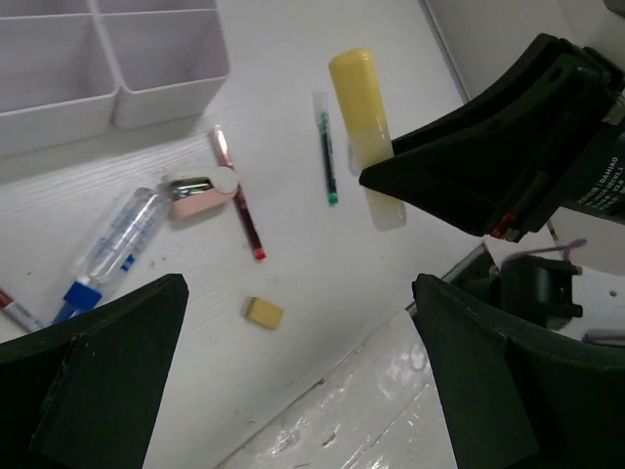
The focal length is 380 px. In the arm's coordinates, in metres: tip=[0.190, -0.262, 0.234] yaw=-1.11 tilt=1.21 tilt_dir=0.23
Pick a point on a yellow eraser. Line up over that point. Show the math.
Yellow eraser: pixel (264, 313)
Going straight down, the gripper lands at: (176, 313)
Gap right in the image ≈ 0.080 m
Gap up in the image ≈ 0.002 m
Image right, in the arm's axes = (cos(yaw), sin(yaw)) = (cos(-1.11), sin(-1.11)) = (0.445, -0.896)
Image up, in the arm's axes = (-sin(yaw), cos(yaw)) = (0.896, 0.445)
Move = gap right × image right + gap up × image up = 0.080 × (0.445, -0.896) + 0.002 × (0.896, 0.445) = (0.037, -0.071) m
Target = tip + move = (0.190, -0.262) + (0.037, -0.071) = (0.227, -0.333) m
Length of the move = √(0.037² + (-0.071)²) = 0.080 m
Lined up before the move (within 0.02 m)? 0.080 ≥ 0.02, so no
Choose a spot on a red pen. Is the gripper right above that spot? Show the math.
Red pen: pixel (220, 146)
Going straight down, the gripper lands at: (176, 313)
Gap right in the image ≈ 0.028 m
Gap up in the image ≈ 0.167 m
Image right, in the arm's axes = (cos(yaw), sin(yaw)) = (cos(-1.11), sin(-1.11)) = (0.445, -0.896)
Image up, in the arm's axes = (-sin(yaw), cos(yaw)) = (0.896, 0.445)
Move = gap right × image right + gap up × image up = 0.028 × (0.445, -0.896) + 0.167 × (0.896, 0.445) = (0.162, 0.049) m
Target = tip + move = (0.190, -0.262) + (0.162, 0.049) = (0.352, -0.213) m
Length of the move = √(0.162² + 0.049²) = 0.169 m
Lined up (within 0.02 m)? 0.169 ≥ 0.02, so no
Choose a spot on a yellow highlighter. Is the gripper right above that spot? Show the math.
Yellow highlighter: pixel (353, 68)
Going straight down, the gripper lands at: (176, 313)
Gap right in the image ≈ 0.039 m
Gap up in the image ≈ 0.120 m
Image right, in the arm's axes = (cos(yaw), sin(yaw)) = (cos(-1.11), sin(-1.11)) = (0.445, -0.896)
Image up, in the arm's axes = (-sin(yaw), cos(yaw)) = (0.896, 0.445)
Move = gap right × image right + gap up × image up = 0.039 × (0.445, -0.896) + 0.120 × (0.896, 0.445) = (0.125, 0.018) m
Target = tip + move = (0.190, -0.262) + (0.125, 0.018) = (0.315, -0.244) m
Length of the move = √(0.125² + 0.018²) = 0.126 m
Lined up (within 0.02 m)? 0.126 ≥ 0.02, so no
